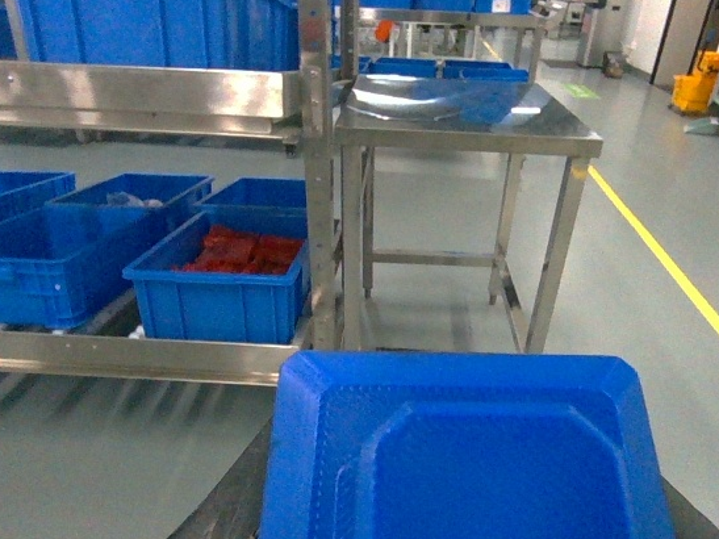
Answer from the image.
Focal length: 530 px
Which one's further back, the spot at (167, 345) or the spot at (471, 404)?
Depth comparison of the spot at (167, 345) and the spot at (471, 404): the farther is the spot at (167, 345).

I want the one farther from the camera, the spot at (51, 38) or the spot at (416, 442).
Of the pair the spot at (51, 38) and the spot at (416, 442), the one farther out is the spot at (51, 38).

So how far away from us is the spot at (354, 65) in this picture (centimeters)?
From where the picture was taken, the spot at (354, 65) is about 158.4 centimetres away.

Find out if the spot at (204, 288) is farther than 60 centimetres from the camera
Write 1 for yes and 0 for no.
1

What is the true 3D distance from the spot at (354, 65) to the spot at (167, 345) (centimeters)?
Taking depth into account, the spot at (354, 65) and the spot at (167, 345) are 96.0 centimetres apart.

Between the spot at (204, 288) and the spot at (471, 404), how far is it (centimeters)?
The spot at (471, 404) and the spot at (204, 288) sit about 111.9 centimetres from each other.

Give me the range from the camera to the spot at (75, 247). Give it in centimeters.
From where the picture was taken, the spot at (75, 247) is about 157.8 centimetres away.

